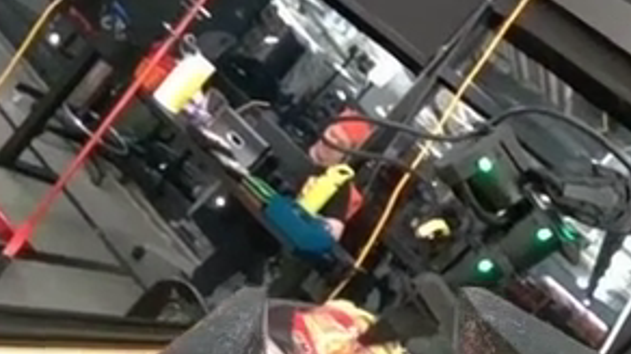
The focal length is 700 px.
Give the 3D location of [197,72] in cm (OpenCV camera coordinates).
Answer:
(-40.7, -35.9, 240.8)

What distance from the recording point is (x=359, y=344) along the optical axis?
0.652 m

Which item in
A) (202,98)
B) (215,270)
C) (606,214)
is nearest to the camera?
(606,214)

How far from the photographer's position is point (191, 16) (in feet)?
7.781

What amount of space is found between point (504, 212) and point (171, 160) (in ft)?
10.098

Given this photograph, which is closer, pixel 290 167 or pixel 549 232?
pixel 549 232

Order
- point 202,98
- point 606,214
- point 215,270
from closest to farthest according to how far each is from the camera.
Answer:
point 606,214
point 202,98
point 215,270

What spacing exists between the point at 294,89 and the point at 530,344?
357.6cm

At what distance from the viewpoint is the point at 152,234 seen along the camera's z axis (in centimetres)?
342.1

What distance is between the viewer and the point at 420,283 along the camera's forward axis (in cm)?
60.0

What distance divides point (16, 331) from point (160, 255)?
9.361ft

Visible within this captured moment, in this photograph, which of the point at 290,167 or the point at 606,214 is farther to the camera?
the point at 290,167

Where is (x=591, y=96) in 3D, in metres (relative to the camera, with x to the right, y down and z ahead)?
(1.378, -0.404, 3.553)

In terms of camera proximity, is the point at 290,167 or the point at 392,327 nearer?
the point at 392,327

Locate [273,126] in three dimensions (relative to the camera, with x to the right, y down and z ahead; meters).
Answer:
(-0.157, -0.185, 2.582)

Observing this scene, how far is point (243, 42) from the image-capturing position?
3.653 m

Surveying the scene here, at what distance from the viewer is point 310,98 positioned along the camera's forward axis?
3618 millimetres

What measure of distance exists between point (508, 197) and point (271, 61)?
10.179 ft

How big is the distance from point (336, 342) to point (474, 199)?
0.592ft

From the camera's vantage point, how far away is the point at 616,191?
2.070ft

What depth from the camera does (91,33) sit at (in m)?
2.335

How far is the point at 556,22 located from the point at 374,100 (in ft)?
3.171

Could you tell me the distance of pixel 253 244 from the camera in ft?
8.776
